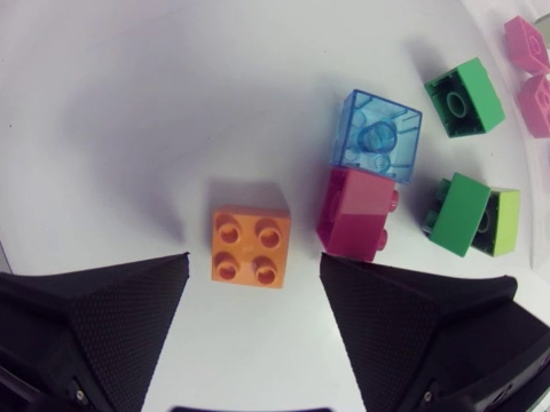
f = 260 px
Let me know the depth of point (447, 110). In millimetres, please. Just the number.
106
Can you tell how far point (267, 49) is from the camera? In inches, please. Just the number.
4.3
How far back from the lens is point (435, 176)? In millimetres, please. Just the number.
117
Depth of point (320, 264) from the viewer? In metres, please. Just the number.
0.116
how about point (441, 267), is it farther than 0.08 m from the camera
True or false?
true
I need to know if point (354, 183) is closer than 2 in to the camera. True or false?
false
